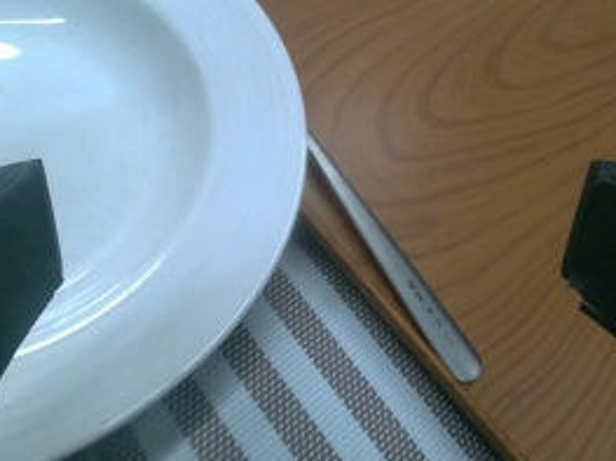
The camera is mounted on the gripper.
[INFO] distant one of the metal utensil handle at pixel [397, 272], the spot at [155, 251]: metal utensil handle at pixel [397, 272]
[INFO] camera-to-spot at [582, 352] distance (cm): 18.9
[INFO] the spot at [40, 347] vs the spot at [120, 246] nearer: spot at [40, 347]
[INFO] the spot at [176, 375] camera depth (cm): 11.9
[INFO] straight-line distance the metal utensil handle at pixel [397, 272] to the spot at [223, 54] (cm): 9.8
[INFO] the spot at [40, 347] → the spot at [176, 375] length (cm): 3.5
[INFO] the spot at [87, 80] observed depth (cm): 18.5
